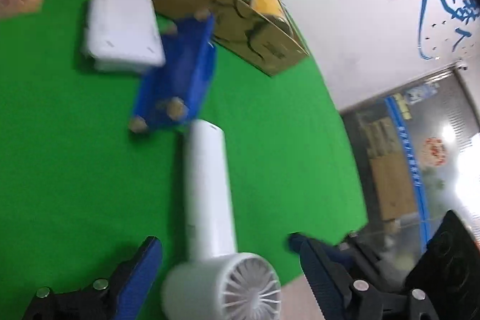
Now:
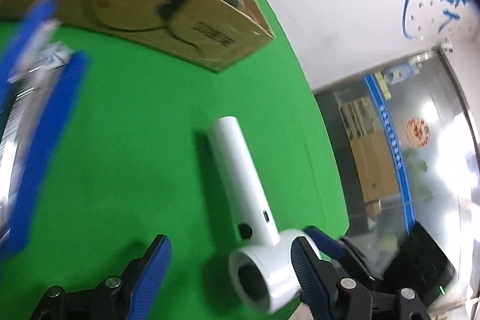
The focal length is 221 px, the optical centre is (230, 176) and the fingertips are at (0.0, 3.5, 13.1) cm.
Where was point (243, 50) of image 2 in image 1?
[289, 62]
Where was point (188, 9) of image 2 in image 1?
[263, 33]
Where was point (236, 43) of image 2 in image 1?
[286, 57]
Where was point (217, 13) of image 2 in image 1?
[278, 38]
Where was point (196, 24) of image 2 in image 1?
[265, 43]
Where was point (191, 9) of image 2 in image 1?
[264, 34]
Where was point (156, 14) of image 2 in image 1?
[246, 36]
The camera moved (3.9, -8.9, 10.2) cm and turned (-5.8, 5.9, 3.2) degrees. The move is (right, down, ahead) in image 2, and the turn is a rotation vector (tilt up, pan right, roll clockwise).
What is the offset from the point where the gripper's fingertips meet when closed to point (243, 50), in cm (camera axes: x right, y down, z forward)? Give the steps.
Same point in image 1: (289, 62)
Lens distortion: too large to triangulate
Depth: about 18.0 cm
Right of the camera: about 1.2 cm
Down from the camera: about -11.8 cm
Offset = (right, down, depth) - fingertips = (1.2, -11.8, 18.0) - (0.0, 3.5, 13.1) = (1.2, -15.3, 4.9) cm
Would the fingertips close on that exact spot? no
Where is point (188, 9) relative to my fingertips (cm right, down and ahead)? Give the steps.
Same point in image 1: (263, 33)
Lens distortion: too large to triangulate
Depth: about 11.5 cm
Right of the camera: about -2.8 cm
Down from the camera: about -11.3 cm
Offset = (right, down, depth) - fingertips = (-2.8, -11.3, 11.5) - (0.0, 3.5, 13.1) = (-2.8, -14.8, -1.6) cm
Would the fingertips close on that exact spot? no
